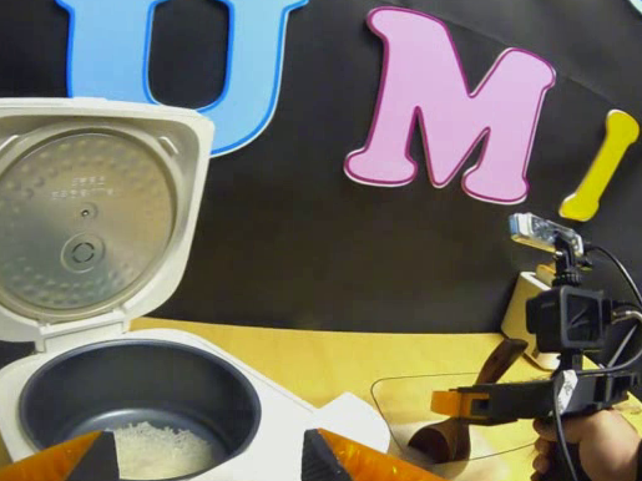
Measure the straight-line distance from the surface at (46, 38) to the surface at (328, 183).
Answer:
0.469 m
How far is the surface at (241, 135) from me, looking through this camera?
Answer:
0.519 m
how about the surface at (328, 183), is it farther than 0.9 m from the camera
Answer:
nope
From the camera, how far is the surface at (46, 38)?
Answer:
0.374 m
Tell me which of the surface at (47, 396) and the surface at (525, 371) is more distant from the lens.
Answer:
the surface at (525, 371)
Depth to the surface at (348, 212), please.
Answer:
0.624 m
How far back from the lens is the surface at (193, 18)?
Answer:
0.430 m
